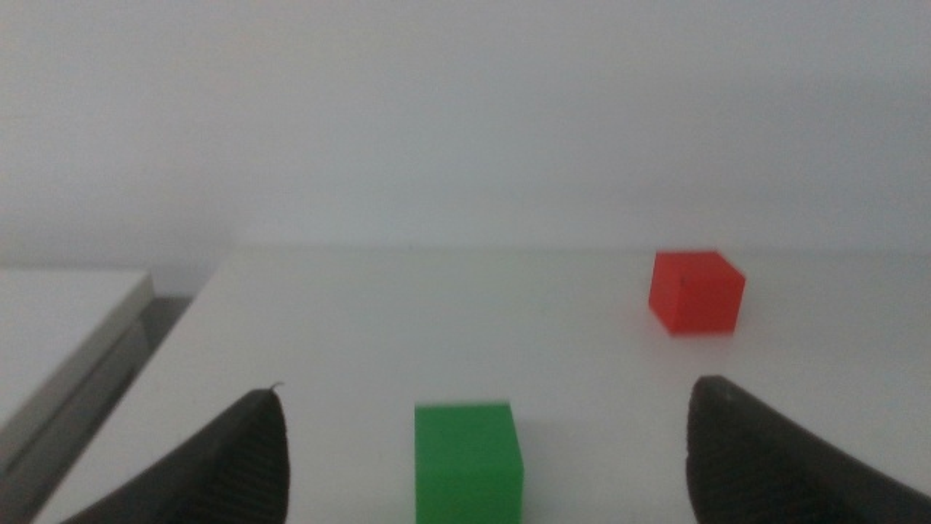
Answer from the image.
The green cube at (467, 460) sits 19.7cm from the gripper's fingertips.
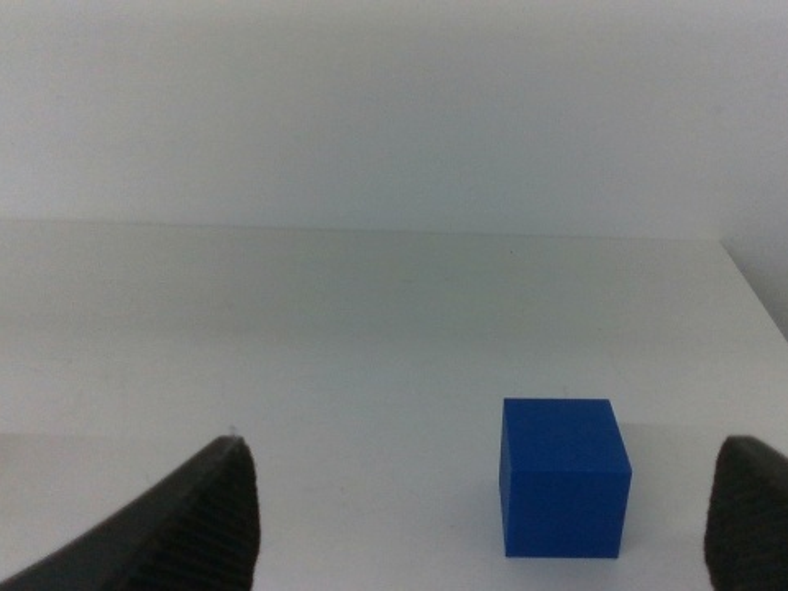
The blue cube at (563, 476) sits 19.4cm from the gripper's fingertips.
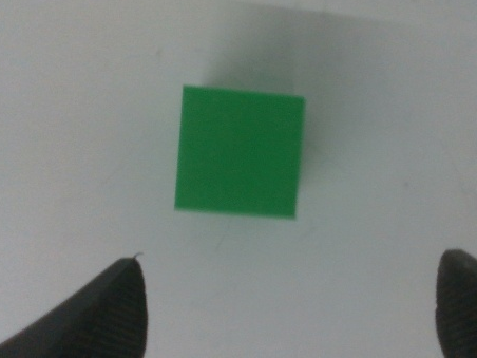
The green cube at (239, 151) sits 8.3cm from the gripper's fingertips.
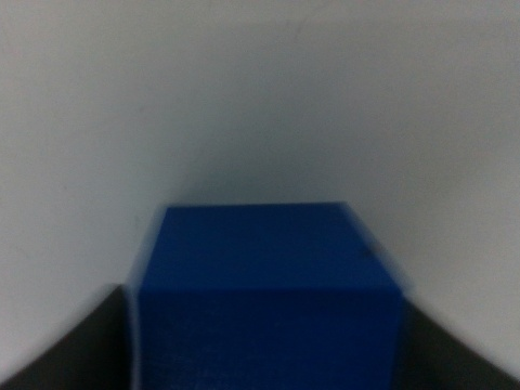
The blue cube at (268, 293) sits 3.0cm from the gripper's fingertips.
